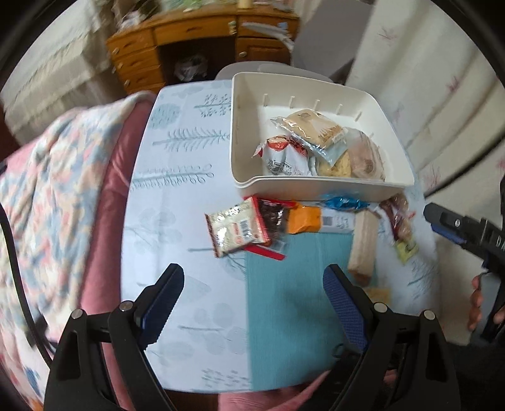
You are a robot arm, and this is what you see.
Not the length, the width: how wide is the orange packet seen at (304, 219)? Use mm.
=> Around 38 mm, I'd say.
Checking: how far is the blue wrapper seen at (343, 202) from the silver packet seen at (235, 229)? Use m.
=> I'd say 0.167 m.
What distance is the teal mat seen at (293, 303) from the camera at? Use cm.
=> About 26.0 cm.
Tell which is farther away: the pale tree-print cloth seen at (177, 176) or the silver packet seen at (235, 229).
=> The pale tree-print cloth is the farther one.
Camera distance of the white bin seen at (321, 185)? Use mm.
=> It's about 248 mm away.
